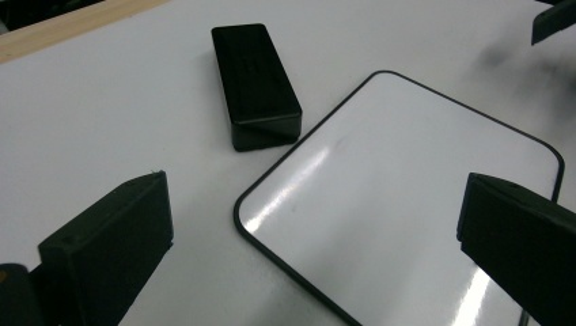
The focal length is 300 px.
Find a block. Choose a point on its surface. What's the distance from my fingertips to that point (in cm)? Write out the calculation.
Where the fingertips would meet: at (313, 182), depth ≈ 11.4 cm
Block: at (254, 82), depth ≈ 21.7 cm
Ahead = object depth - fingertip depth = 21.7 - 11.4 = 10.3 cm
Right of the fingertips ≈ -3.4 cm
Down from the fingertips ≈ -6.7 cm
Distance = √(ahead² + right² + down²) = √(10.3² + (-3.4)² + (-6.7)²) = 12.7 cm
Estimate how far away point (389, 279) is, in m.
0.16
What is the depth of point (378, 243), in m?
0.17
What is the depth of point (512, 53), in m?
0.32
